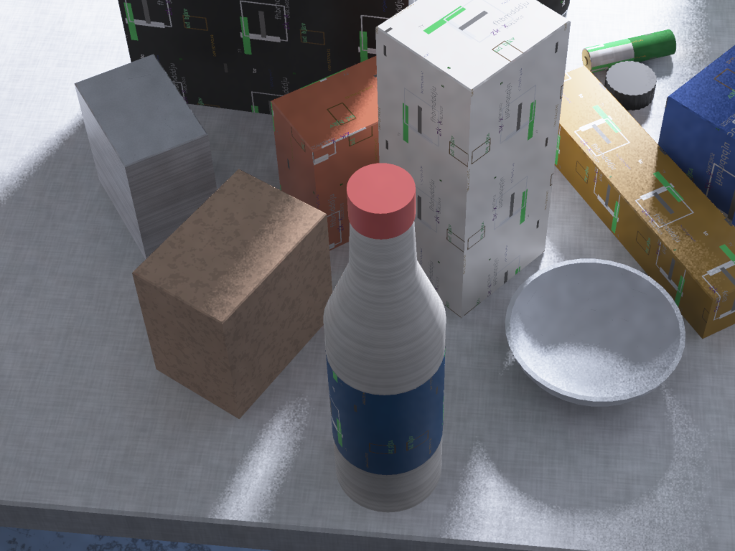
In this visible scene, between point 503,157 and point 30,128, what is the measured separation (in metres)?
0.37

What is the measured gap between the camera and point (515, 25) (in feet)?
2.38

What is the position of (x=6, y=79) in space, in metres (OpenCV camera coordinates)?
(-0.260, -0.141, 0.990)

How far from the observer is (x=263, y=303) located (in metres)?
0.76

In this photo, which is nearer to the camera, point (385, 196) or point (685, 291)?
point (385, 196)

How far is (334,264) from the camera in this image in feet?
2.86

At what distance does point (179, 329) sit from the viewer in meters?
0.77

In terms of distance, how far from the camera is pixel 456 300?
2.730ft

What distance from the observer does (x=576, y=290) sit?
2.738ft

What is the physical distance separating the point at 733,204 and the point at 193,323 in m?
0.35

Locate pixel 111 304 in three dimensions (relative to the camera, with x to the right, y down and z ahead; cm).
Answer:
(-16.0, 1.8, 85.6)

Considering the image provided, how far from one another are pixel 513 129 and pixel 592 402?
6.22 inches

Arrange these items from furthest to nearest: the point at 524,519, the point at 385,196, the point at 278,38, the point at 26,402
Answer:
1. the point at 278,38
2. the point at 26,402
3. the point at 524,519
4. the point at 385,196

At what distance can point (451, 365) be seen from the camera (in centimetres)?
82.0

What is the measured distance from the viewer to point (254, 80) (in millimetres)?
936

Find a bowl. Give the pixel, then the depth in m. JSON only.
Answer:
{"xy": [594, 331], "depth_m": 0.828}

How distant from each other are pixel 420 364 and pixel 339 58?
0.31m

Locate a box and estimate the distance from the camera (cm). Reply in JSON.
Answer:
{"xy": [146, 149], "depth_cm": 81.6}
